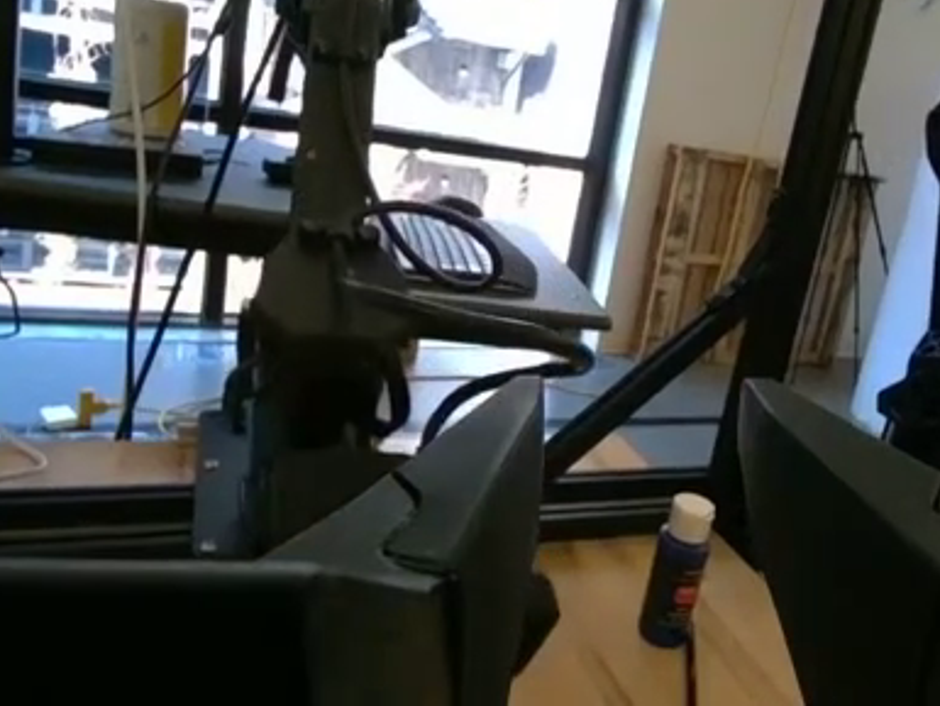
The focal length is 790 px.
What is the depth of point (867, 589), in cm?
7.0
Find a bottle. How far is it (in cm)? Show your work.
Location: (687, 533)
Edge pixels: (660, 646), (694, 494)
Span in pixels = √((694 - 660)² + (646 - 494)²) = 156 px
True span ≈ 10.5 cm
Depth = focal length · true span / span in pixels = 790 · 10.5 / 156 = 53.2 cm
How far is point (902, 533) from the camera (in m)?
0.06
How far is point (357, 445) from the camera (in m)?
0.39
